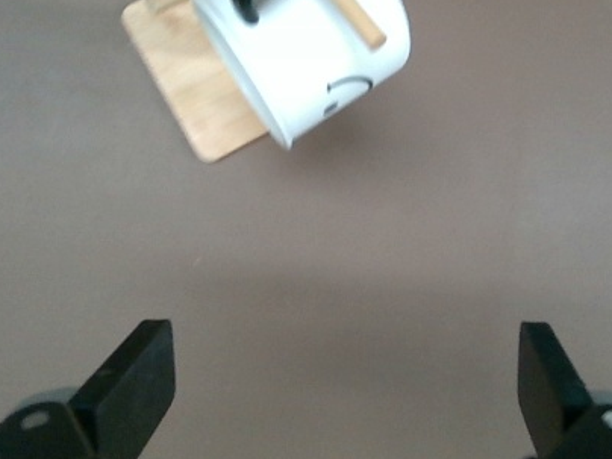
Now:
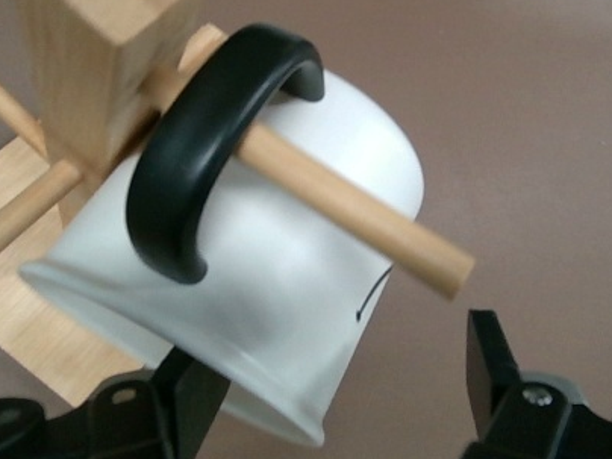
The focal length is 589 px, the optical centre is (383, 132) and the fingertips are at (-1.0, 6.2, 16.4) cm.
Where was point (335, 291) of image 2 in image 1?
[320, 59]
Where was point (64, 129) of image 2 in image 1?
out of view
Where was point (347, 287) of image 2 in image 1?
[329, 62]
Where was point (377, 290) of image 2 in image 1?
[353, 85]
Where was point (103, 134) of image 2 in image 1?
out of view
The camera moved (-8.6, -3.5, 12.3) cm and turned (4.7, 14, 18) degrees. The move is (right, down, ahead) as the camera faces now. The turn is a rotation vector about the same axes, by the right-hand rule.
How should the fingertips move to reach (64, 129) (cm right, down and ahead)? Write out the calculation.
Same point in image 1: out of view, so can't triangulate
Estimated depth ≈ 16.2 cm
Right of the camera = (x − centre x) × depth / focal length = (64 − 383) × 16.2 / 589 = -8.8 cm
Down from the camera = (y − centre y) × depth / focal length = (129 − 132) × 16.2 / 589 = -0.1 cm
Offset = (right, down, depth) − fingertips = (-8.8, -0.1, 16.2) − (-1.0, 6.2, 16.4) = (-7.8, -6.3, -0.2) cm
Between the fingers? no
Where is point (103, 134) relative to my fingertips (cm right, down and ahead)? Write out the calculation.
Same point in image 1: out of view, so can't triangulate
Estimated depth ≈ 14.5 cm
Right of the camera = (x − centre x) × depth / focal length = (103 − 383) × 14.5 / 589 = -6.9 cm
Down from the camera = (y − centre y) × depth / focal length = (134 − 132) × 14.5 / 589 = 0.0 cm
Offset = (right, down, depth) − fingertips = (-6.9, 0.0, 14.5) − (-1.0, 6.2, 16.4) = (-5.9, -6.2, -1.9) cm
Between the fingers? no
